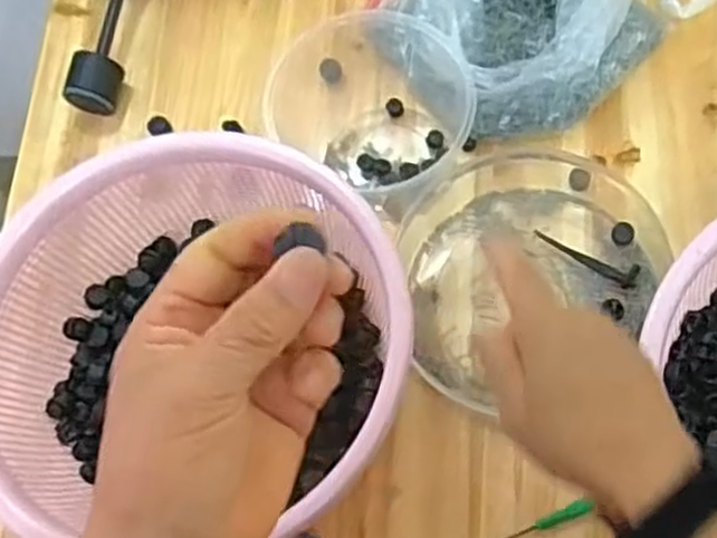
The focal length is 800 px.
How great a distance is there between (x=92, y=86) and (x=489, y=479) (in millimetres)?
448

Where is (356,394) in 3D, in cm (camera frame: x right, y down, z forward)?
(0.0, 8.8, 55.7)

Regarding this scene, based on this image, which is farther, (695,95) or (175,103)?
(175,103)

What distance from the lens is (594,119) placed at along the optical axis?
643 mm

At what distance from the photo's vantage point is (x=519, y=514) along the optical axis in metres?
0.538

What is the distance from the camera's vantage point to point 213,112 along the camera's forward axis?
709 millimetres

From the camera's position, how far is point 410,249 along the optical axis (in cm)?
63.2

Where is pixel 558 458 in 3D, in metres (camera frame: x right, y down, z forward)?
(0.083, 0.079, 0.319)

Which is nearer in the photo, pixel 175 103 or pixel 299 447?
pixel 299 447

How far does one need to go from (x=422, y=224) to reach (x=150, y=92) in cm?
26.3

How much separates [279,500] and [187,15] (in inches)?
21.72

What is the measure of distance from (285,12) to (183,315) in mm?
488

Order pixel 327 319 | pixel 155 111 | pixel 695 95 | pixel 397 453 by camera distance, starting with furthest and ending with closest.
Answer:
pixel 155 111, pixel 695 95, pixel 397 453, pixel 327 319

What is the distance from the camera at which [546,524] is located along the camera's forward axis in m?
0.530

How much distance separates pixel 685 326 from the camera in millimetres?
517

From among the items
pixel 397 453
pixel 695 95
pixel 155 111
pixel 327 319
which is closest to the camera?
pixel 327 319

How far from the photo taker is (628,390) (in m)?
0.314

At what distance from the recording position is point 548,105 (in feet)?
2.016

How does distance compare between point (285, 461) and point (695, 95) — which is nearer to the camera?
point (285, 461)

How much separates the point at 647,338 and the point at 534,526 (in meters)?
0.164

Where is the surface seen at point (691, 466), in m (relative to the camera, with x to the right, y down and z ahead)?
(0.131, 0.078, 0.292)

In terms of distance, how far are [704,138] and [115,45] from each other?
1.622 feet

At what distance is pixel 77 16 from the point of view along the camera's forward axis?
0.783 m
